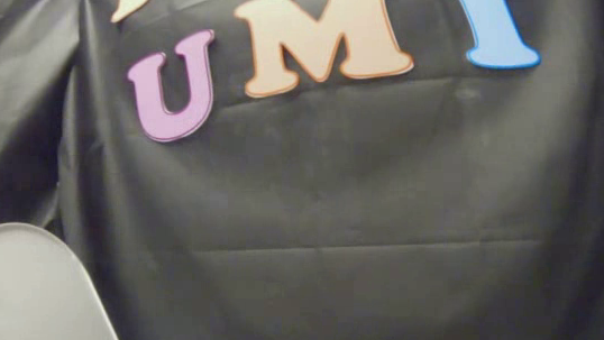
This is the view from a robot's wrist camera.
From this vantage point, how far off is pixel <311, 309>? Round it. Tell me briefly. Roughly 28 inches.
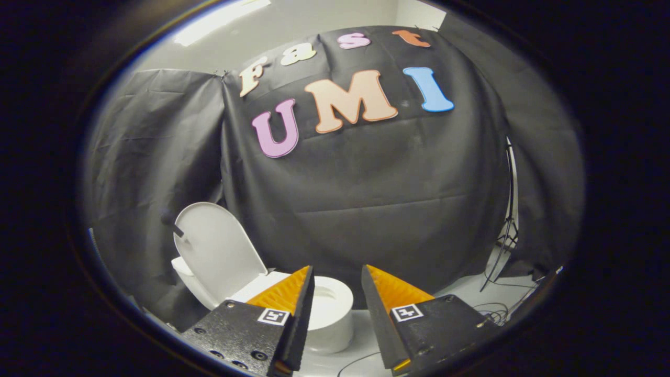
From this vantage point, how far off is pixel <413, 111>? Round it. Tell me briefly. Roughly 23 inches.
